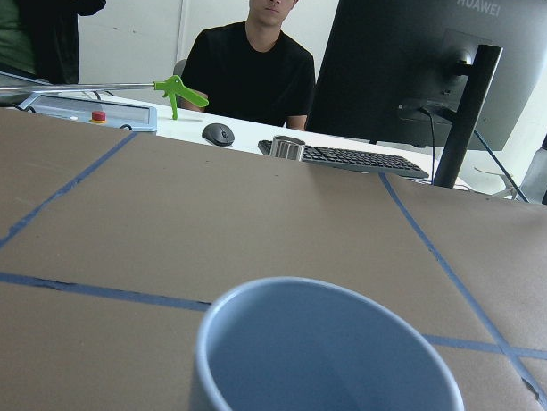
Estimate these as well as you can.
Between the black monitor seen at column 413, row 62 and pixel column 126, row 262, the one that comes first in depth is pixel column 126, row 262.
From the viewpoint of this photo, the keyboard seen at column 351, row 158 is 108cm away.
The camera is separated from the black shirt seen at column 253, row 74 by 146cm.
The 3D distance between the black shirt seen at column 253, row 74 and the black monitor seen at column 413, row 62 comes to 83cm.
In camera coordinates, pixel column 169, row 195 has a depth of 46cm.
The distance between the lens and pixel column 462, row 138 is 75cm.
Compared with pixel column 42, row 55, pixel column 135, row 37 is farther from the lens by 86cm.
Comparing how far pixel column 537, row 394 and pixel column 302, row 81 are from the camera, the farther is pixel column 302, row 81.
